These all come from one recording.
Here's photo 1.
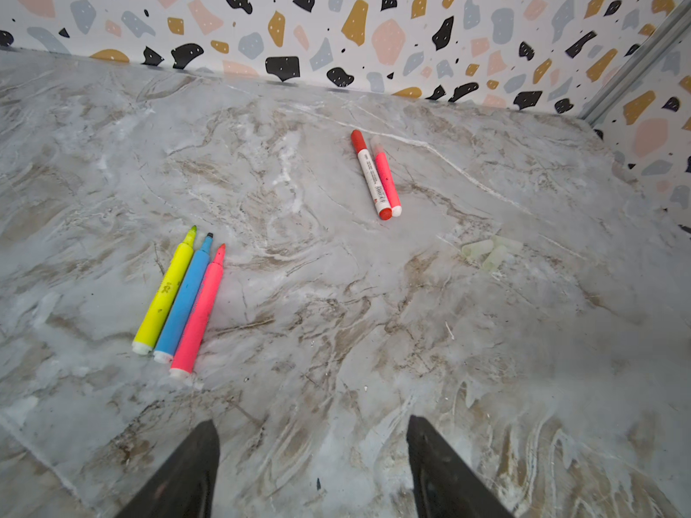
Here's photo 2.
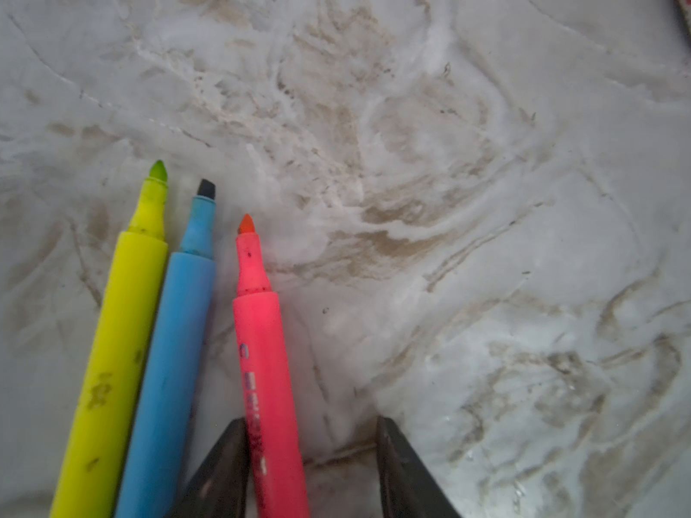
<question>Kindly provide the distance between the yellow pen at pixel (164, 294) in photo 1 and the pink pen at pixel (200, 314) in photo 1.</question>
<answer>Roughly 0.035 m.</answer>
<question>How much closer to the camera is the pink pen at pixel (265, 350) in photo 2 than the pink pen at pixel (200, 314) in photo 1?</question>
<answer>0.149 m.</answer>
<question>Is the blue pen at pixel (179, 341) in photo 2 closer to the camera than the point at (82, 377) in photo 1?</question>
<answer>Yes.</answer>
